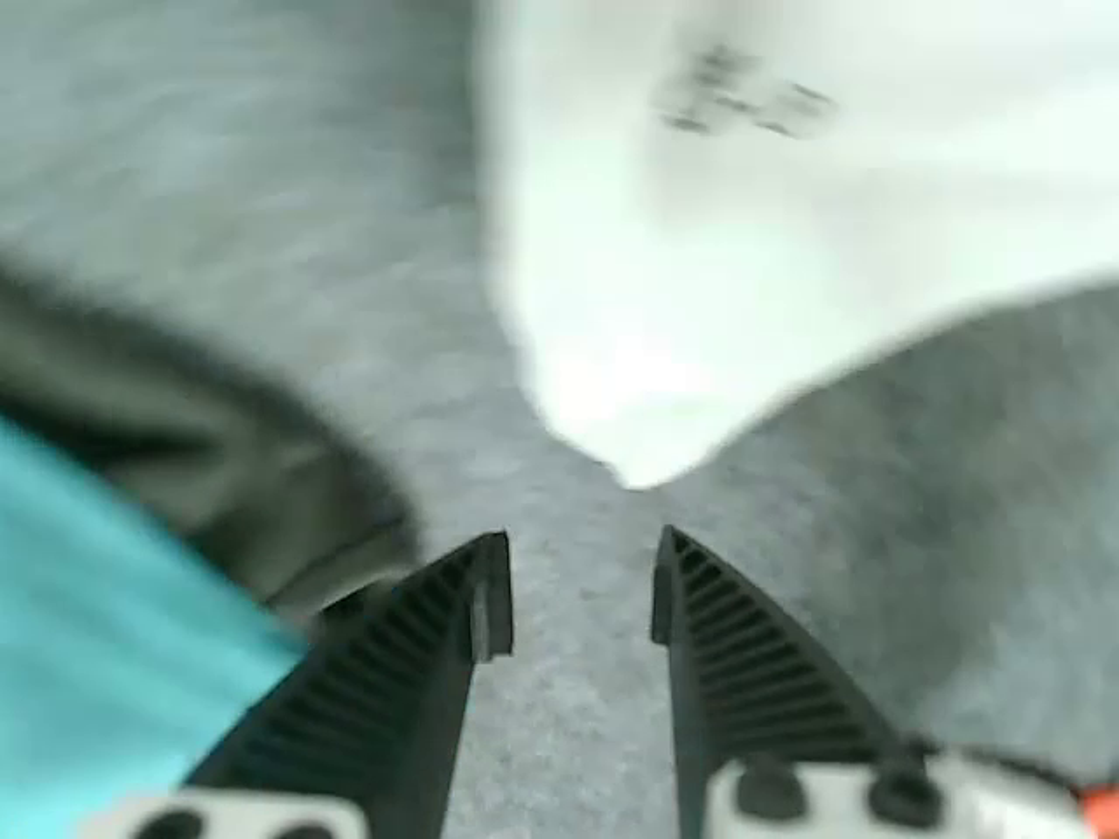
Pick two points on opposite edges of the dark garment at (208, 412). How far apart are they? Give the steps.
True span ≈ 3.9 cm
Edge pixels: (141, 506), (246, 362)
Span in the image = √((246 - 141)² + (506 - 362)²) = 178 px
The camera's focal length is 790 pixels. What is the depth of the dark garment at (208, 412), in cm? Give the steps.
Depth = focal length × true span / span in the image = 790 × 3.9 / 178 = 17.3 cm
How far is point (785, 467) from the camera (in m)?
0.202
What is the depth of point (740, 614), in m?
0.107
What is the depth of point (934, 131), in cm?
16.9
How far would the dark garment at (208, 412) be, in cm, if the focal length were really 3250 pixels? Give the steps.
Depth = focal length × true span / span in the image = 3250 × 3.9 / 178 = 71.2 cm
